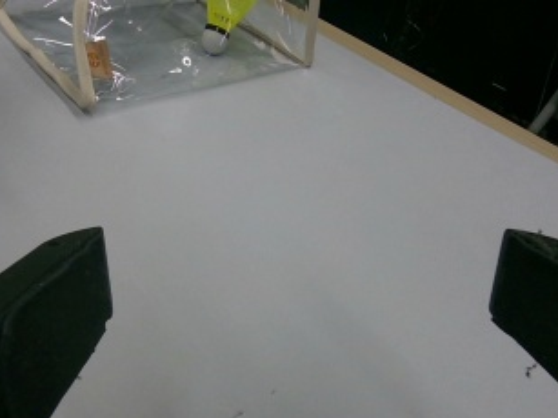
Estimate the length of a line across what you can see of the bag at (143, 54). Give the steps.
Actual size ≈ 26.9 cm
Opposite edges: (29, 54), (311, 54)
Size in pixels = 311 - 29 = 282 px
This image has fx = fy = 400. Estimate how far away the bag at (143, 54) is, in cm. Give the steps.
Distance from the camera = focal length × actual size / size in pixels = 400 × 26.9 / 282 = 38.2 cm
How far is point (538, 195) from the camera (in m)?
0.329
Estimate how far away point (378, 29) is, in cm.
170.7
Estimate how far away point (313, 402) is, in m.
0.179
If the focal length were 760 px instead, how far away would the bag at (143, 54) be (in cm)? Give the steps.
Distance from the camera = focal length × actual size / size in pixels = 760 × 26.9 / 282 = 72.5 cm
